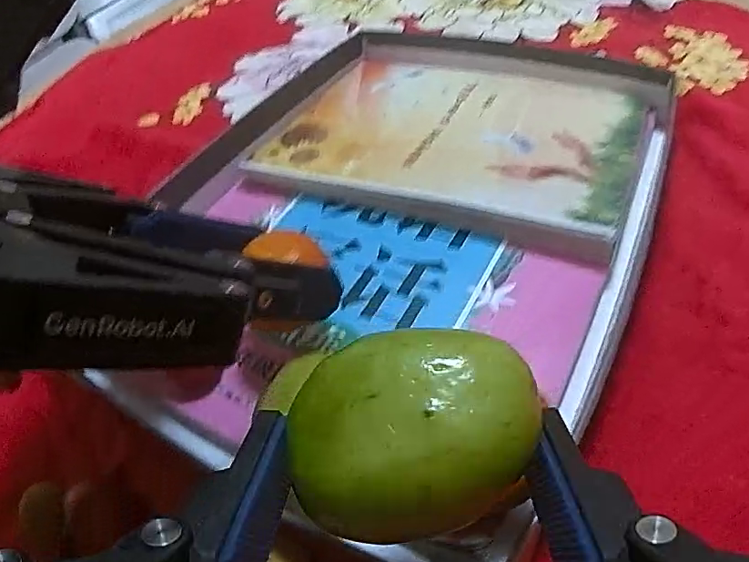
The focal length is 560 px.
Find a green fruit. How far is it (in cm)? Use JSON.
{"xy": [409, 431], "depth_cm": 9.1}
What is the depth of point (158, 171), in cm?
33.5
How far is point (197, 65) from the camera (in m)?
0.435
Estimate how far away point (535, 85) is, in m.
0.329
